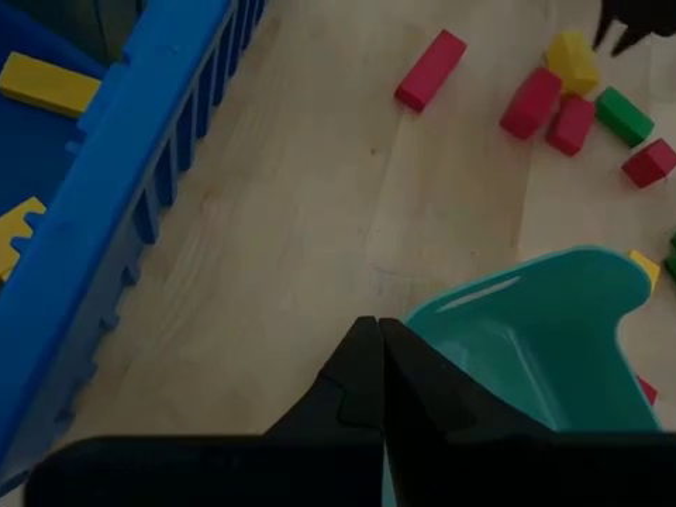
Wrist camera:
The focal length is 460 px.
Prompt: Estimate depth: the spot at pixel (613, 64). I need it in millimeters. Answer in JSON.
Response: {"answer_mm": 503}

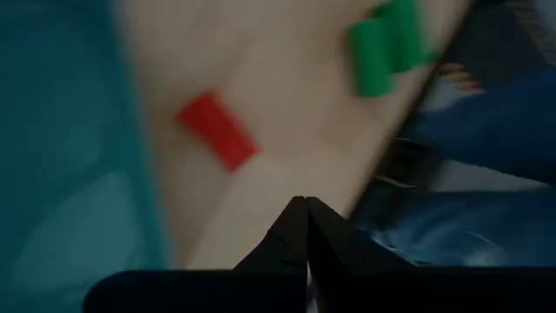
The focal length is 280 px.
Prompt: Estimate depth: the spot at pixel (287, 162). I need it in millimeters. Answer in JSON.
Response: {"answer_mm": 249}

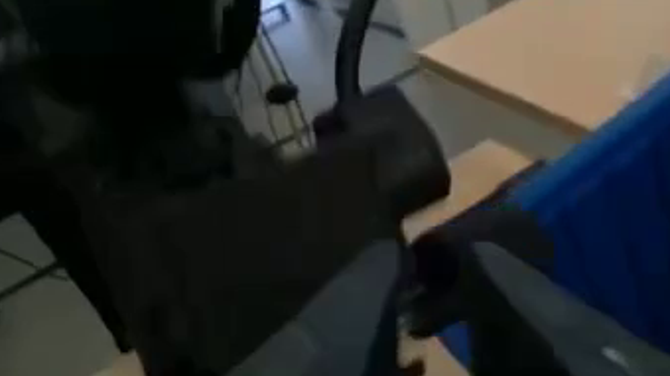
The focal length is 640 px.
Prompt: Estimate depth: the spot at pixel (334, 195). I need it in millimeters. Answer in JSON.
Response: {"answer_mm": 139}

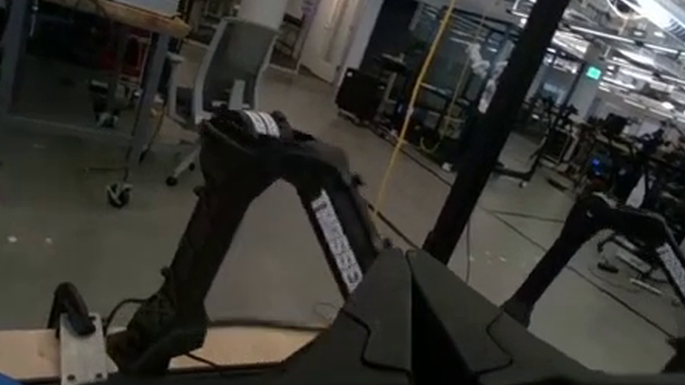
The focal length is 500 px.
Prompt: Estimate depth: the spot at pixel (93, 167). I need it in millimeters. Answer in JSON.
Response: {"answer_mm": 2979}

